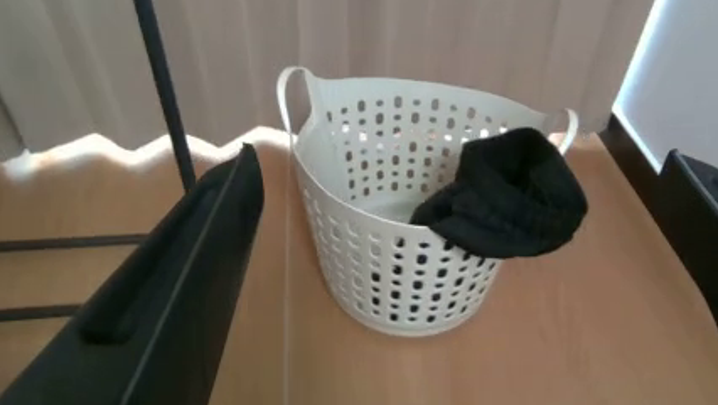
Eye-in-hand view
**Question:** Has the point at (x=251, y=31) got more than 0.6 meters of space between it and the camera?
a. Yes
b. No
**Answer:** a.

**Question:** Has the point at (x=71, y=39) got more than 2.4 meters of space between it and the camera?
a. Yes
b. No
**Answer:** b.

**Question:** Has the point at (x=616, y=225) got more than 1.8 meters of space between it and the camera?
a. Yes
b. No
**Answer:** b.

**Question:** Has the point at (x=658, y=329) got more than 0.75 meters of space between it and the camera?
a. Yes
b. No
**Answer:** a.

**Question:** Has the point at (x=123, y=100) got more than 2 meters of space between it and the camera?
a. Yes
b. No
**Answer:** b.

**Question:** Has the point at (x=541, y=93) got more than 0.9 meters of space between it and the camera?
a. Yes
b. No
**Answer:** a.

